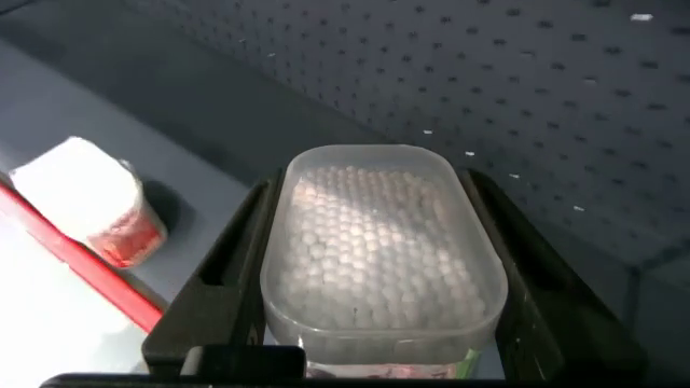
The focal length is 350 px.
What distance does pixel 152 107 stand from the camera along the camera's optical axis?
1.442 ft

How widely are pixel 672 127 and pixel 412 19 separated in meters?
0.241

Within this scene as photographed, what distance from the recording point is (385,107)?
1.397 feet

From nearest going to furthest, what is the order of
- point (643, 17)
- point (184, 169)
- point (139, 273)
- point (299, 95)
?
point (643, 17) < point (139, 273) < point (184, 169) < point (299, 95)

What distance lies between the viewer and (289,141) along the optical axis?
0.430m

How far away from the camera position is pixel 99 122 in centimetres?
41.6

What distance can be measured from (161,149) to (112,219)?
161 millimetres

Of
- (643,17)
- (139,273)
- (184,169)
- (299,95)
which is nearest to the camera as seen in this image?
(643,17)

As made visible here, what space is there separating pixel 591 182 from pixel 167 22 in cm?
61.8

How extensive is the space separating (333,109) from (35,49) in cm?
42.1

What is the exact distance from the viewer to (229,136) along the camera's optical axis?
1.392ft

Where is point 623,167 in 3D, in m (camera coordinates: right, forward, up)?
(0.264, 0.328, 0.028)

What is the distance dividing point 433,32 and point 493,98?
0.088 meters

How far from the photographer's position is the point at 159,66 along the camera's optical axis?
19.16 inches

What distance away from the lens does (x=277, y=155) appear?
0.414 metres

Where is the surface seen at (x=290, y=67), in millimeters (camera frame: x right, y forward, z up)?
(-71, 466, 172)

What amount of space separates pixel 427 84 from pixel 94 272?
1.240 ft

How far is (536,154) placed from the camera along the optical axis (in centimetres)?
36.4

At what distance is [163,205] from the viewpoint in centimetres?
36.2

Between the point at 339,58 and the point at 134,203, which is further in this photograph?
the point at 339,58

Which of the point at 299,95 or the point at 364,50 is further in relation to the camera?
the point at 299,95

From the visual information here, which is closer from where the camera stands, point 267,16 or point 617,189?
point 617,189

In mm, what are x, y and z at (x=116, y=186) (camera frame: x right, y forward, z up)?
(-178, 274, 8)
